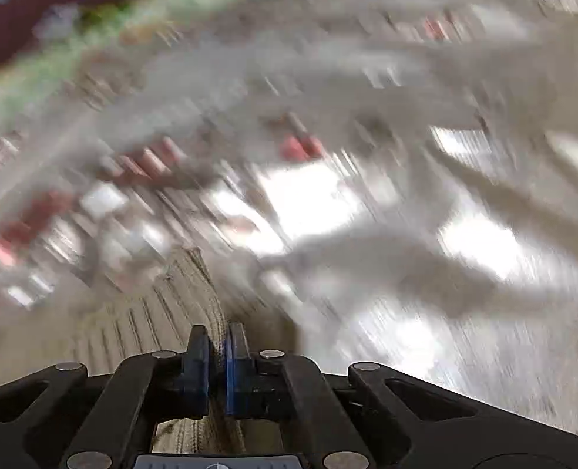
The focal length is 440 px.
i need the depth for the point at [37, 348]
[cm] Digits only.

23.7

depth of the point at [352, 338]
[cm] Digits only.

19.4

Pick the farther one: the point at [314, 327] or the point at [401, 364].

point at [314, 327]

